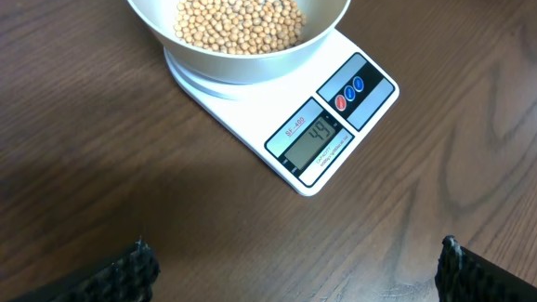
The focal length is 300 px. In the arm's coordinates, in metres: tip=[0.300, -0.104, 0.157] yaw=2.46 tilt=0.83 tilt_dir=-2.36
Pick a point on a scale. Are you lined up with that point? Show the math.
Scale: at (302, 116)
Going straight down, the gripper lands at: (274, 267)
Offset right in the image ≈ 0.020 m
Offset up in the image ≈ 0.128 m
Image right, in the arm's axes = (cos(yaw), sin(yaw)) = (cos(2.46), sin(2.46)) = (-0.777, 0.630)
Image up, in the arm's axes = (-sin(yaw), cos(yaw)) = (-0.630, -0.777)
Move = offset right · image right + offset up · image up = 0.020 · (-0.777, 0.630) + 0.128 · (-0.630, -0.777) = (-0.096, -0.087) m
New position = tip + move = (0.300, -0.104) + (-0.096, -0.087) = (0.204, -0.191) m
Distance to move = √((-0.096)² + (-0.087)²) = 0.130 m
Lined up (within 0.02 m)? 0.130 ≥ 0.02, so no
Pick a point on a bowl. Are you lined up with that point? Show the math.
Bowl: at (322, 1)
Going straight down, the gripper lands at: (274, 267)
Offset right in the image ≈ 0.030 m
Offset up in the image ≈ 0.212 m
Image right, in the arm's axes = (cos(yaw), sin(yaw)) = (cos(2.46), sin(2.46)) = (-0.777, 0.630)
Image up, in the arm's axes = (-sin(yaw), cos(yaw)) = (-0.630, -0.777)
Move = offset right · image right + offset up · image up = 0.030 · (-0.777, 0.630) + 0.212 · (-0.630, -0.777) = (-0.157, -0.146) m
New position = tip + move = (0.300, -0.104) + (-0.157, -0.146) = (0.143, -0.250) m
Distance to move = √((-0.157)² + (-0.146)²) = 0.214 m
Lined up (within 0.02 m)? 0.214 ≥ 0.02, so no
